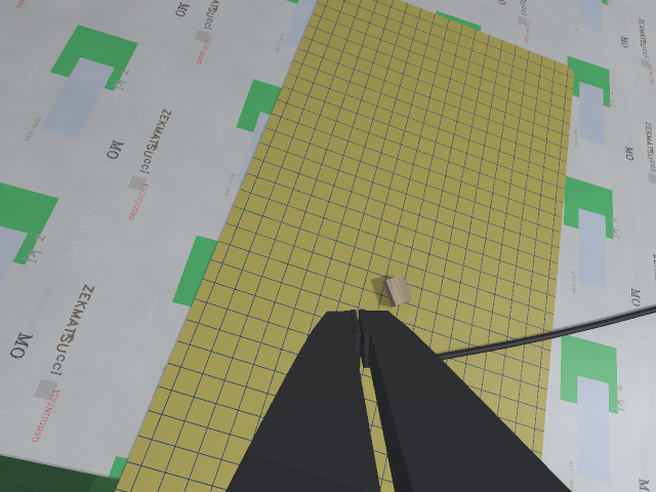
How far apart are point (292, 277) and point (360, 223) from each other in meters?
0.093

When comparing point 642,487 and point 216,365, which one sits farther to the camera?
point 642,487

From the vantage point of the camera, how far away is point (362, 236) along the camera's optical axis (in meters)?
0.415

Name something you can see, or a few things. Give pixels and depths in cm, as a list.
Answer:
- block [397, 291]: 39.0 cm

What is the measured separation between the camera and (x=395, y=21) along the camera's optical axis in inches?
20.32

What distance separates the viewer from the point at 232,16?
474mm

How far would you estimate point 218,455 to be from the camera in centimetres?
33.2

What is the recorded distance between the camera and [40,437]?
31.5 cm

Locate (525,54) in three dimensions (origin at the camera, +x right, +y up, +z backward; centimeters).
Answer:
(27.0, 26.2, -53.9)

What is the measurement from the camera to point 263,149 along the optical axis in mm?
426

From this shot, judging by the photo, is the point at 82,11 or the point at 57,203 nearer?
the point at 57,203

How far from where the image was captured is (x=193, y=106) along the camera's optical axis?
428mm

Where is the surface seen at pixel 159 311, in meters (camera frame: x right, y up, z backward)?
(-0.154, -0.059, -0.359)

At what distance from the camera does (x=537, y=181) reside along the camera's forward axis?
47.7cm

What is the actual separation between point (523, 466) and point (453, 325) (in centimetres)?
36.0

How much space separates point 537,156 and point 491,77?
0.399ft

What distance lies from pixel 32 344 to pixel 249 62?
0.360 meters

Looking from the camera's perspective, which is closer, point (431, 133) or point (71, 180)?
point (71, 180)
